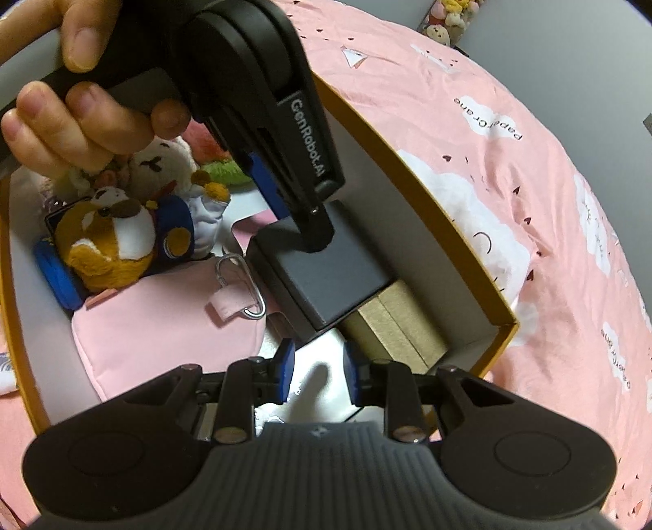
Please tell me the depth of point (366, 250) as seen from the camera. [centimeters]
The camera is 20.6 centimeters from point (366, 250).
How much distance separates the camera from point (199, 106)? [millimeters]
That's 104 millimeters.
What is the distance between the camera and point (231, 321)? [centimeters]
Close to 17.4 centimeters.
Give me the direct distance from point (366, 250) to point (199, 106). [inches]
My estimate is 5.5 inches.
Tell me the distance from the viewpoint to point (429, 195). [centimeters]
I'd say 15.9 centimeters.
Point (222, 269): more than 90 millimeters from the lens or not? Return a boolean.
true
